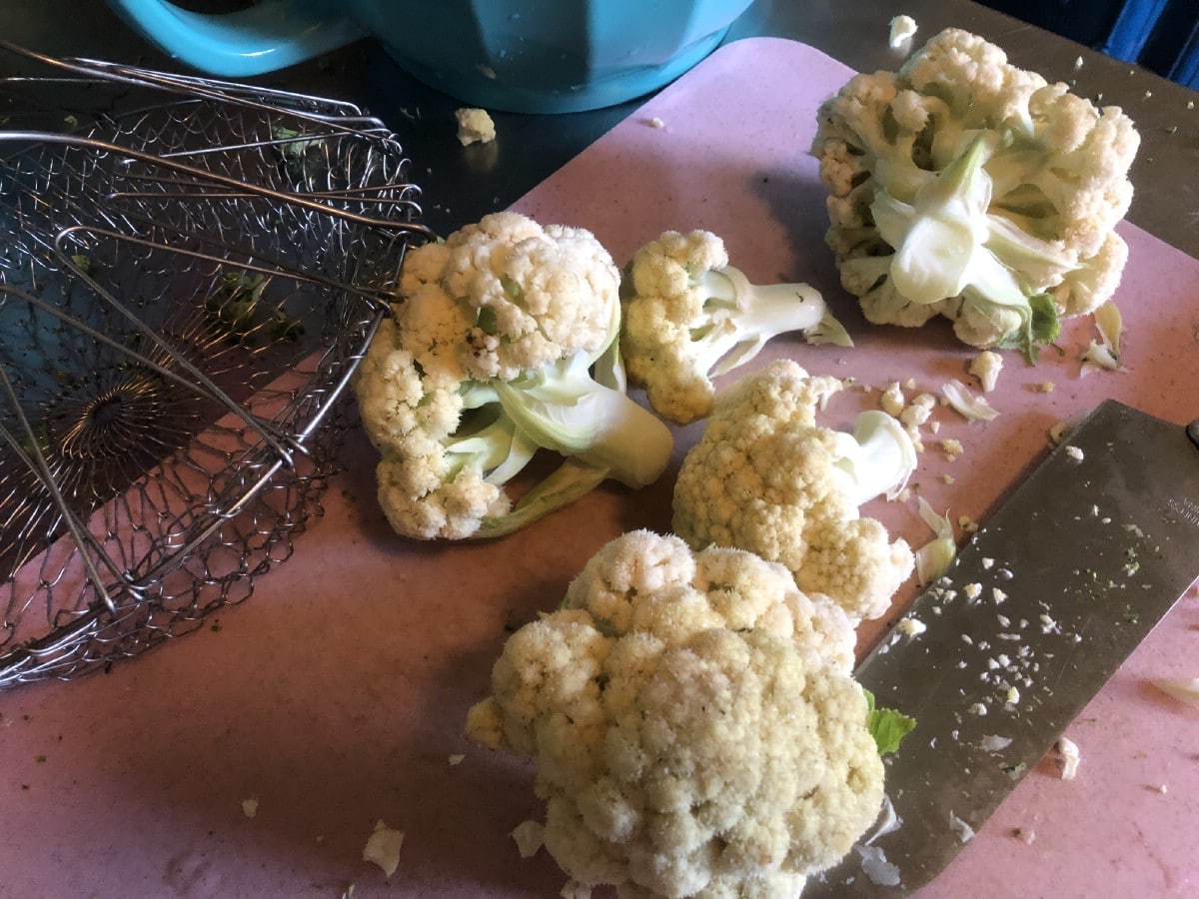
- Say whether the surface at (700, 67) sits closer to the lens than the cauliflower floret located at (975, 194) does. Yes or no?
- no
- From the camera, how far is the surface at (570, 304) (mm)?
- It's 318 mm away.
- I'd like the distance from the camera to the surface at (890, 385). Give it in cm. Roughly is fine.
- 38 cm.
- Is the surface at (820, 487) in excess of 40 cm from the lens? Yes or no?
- no
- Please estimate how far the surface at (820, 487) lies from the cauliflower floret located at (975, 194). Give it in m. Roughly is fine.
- Just about 0.11 m.
